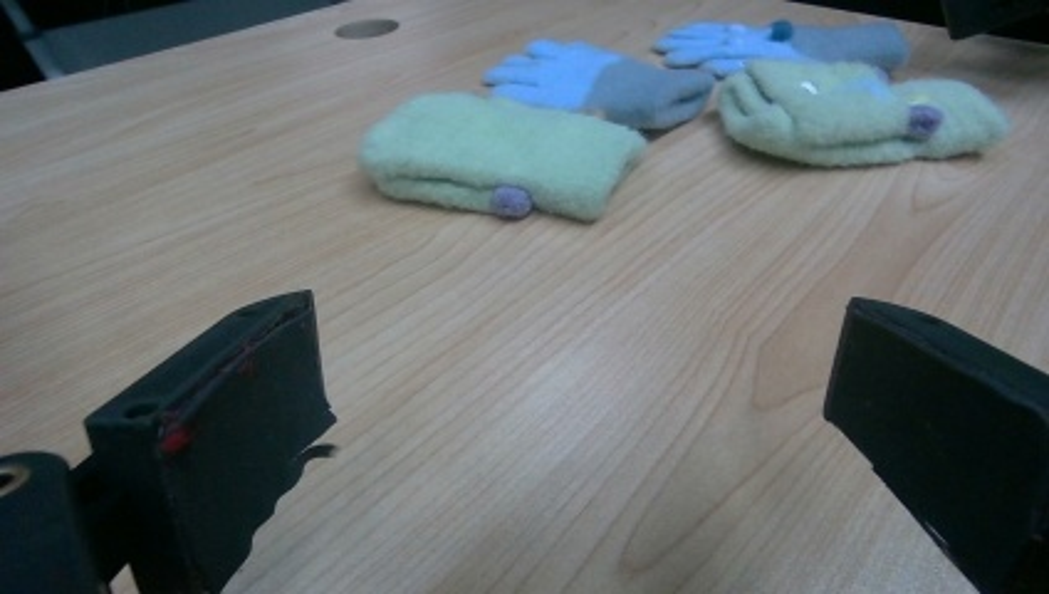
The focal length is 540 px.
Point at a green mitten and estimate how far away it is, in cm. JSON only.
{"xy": [476, 154], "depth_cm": 22.0}
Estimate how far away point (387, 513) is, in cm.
12.9
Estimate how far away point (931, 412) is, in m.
0.071
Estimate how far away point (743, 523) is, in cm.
12.4
